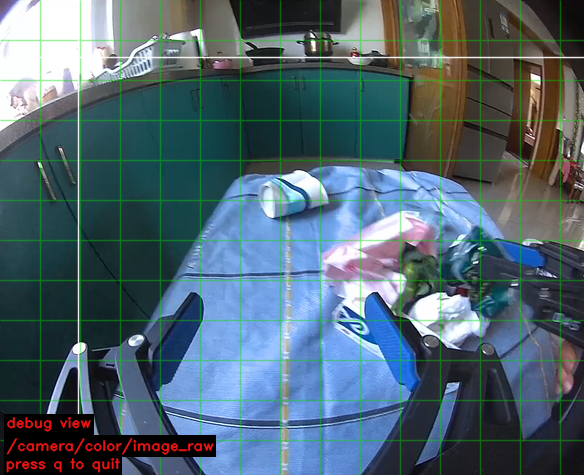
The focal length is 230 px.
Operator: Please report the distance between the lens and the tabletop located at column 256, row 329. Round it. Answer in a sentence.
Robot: I'd estimate 20 centimetres.
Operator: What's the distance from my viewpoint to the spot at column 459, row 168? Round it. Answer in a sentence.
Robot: I'd estimate 138 centimetres.
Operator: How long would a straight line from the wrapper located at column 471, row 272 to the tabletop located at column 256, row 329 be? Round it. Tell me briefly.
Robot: roughly 21 centimetres
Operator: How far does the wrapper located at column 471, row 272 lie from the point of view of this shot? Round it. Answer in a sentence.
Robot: It's about 15 centimetres away.
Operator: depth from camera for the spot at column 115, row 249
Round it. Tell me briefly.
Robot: Roughly 46 centimetres.
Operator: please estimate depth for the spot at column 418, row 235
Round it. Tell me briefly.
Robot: Around 21 centimetres.
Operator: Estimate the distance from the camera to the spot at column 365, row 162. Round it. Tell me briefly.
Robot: Roughly 165 centimetres from the viewpoint.
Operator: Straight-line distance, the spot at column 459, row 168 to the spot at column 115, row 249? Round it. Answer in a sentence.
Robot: It comes to 220 centimetres.
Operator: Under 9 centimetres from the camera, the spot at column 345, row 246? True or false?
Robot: false
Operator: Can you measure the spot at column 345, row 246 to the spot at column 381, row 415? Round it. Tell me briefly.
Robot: Approximately 16 centimetres.
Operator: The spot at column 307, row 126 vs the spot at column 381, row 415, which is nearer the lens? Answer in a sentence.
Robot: I'd say the spot at column 381, row 415.
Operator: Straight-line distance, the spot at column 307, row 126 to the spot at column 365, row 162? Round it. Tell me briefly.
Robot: roughly 54 centimetres
